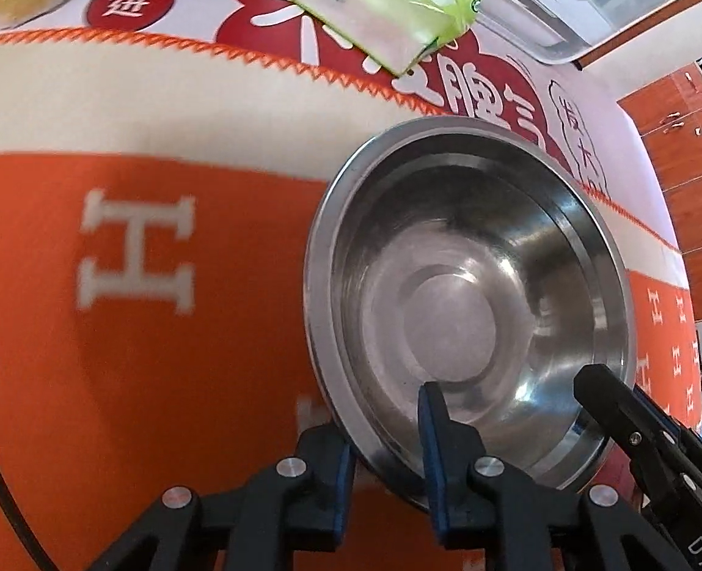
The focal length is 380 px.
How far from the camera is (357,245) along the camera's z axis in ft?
0.46

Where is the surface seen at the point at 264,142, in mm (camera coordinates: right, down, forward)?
(-40, -66, 162)

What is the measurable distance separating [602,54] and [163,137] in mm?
692

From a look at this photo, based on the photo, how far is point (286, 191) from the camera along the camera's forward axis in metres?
0.16

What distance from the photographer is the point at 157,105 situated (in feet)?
0.46

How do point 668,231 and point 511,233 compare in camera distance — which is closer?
point 511,233

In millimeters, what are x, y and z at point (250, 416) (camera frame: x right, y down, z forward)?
(-38, 48, 130)

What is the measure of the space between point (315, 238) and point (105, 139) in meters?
0.11

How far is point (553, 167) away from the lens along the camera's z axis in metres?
0.15

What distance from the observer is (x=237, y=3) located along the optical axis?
0.18 m

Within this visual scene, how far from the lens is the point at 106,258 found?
0.389ft

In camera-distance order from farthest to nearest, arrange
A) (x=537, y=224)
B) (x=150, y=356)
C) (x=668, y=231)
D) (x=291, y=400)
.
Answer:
(x=668, y=231), (x=537, y=224), (x=291, y=400), (x=150, y=356)

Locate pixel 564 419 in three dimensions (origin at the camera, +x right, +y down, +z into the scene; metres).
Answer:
(0.094, 0.059, 0.139)

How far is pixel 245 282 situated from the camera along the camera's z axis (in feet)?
0.47

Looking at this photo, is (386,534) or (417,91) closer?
(386,534)

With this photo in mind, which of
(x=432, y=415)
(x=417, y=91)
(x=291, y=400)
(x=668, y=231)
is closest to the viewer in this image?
(x=432, y=415)

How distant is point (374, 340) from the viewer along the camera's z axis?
14.4cm

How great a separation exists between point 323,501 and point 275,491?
1.1 centimetres

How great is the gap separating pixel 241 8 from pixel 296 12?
37mm

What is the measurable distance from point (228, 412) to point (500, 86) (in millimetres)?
332

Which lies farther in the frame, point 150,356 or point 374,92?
point 374,92

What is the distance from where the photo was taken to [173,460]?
11.3 centimetres

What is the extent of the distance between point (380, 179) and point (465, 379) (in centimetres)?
9.3
